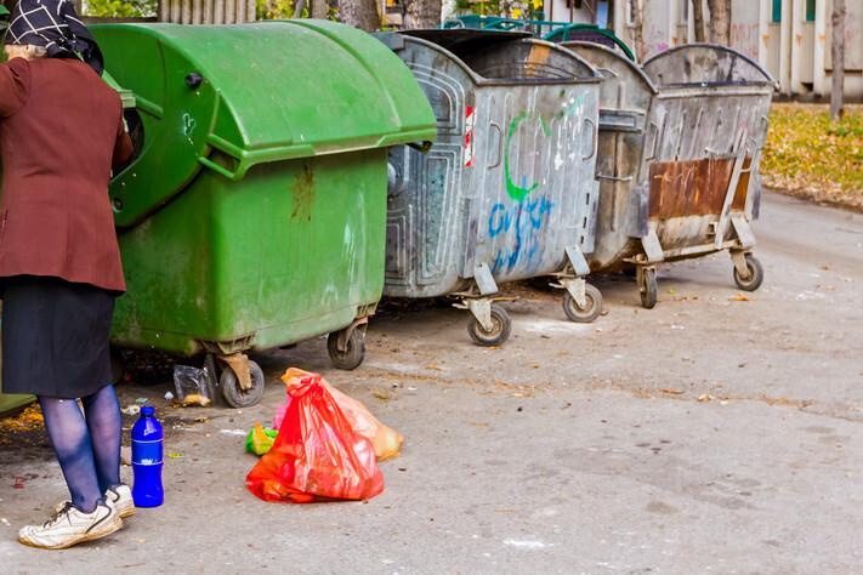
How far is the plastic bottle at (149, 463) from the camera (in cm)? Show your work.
Edges: (147, 405), (146, 508)
Physical size ≈ 32.7 cm
Apparent size = √((147 - 146)² + (508 - 405)²) = 103 px
Focal length ≈ 1510 px
Distance from the camera = focal length × physical size / apparent size = 1510 × 32.7 / 103 = 479.4 cm
